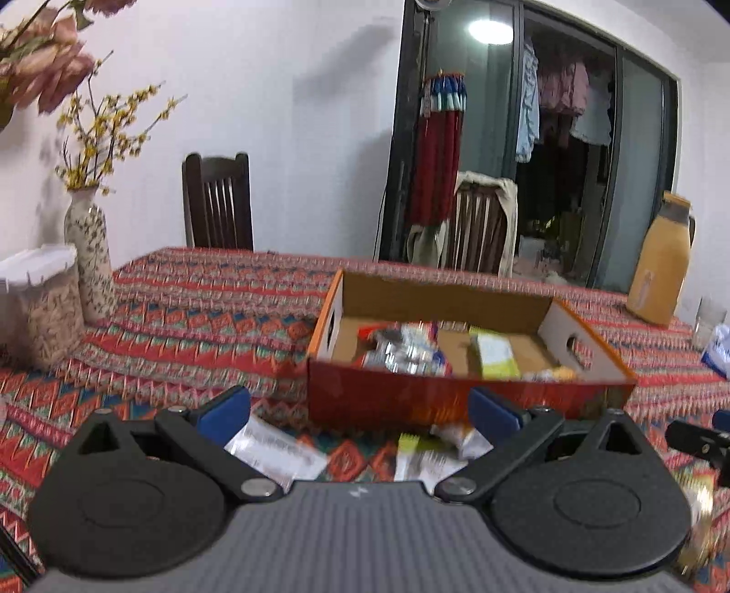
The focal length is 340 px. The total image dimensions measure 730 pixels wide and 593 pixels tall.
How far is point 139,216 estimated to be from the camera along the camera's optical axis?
2.022 feet

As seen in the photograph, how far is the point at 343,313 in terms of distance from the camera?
482 mm

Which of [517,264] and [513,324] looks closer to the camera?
[513,324]

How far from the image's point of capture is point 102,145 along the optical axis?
1.115ft

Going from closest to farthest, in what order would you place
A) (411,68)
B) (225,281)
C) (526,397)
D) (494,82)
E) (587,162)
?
(526,397) → (225,281) → (411,68) → (494,82) → (587,162)

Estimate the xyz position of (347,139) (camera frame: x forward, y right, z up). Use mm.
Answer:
(1785, -70, 934)

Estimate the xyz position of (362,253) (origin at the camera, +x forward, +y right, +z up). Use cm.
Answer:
(205.6, 1.4, 30.7)

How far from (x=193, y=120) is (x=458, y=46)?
1.80 m

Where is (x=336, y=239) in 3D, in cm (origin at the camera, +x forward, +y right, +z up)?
(200.7, -14.3, 38.6)

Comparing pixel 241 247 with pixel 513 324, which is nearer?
pixel 513 324

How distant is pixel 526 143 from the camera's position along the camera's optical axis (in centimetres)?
219.5

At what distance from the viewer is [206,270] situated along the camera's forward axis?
603 millimetres

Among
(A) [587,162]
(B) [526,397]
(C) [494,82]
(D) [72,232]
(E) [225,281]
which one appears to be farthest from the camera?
(A) [587,162]

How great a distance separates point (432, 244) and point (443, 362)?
1382 millimetres

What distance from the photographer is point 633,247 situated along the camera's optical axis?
6.680 ft

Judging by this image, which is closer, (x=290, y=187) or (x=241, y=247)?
(x=241, y=247)

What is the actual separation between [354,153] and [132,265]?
1.52m

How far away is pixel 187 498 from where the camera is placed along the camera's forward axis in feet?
0.16

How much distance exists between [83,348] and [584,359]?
625 mm

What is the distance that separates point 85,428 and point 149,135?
754 millimetres

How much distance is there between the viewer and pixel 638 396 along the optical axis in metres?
0.34

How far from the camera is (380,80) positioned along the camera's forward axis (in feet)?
5.40

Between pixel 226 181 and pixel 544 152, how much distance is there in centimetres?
344.5
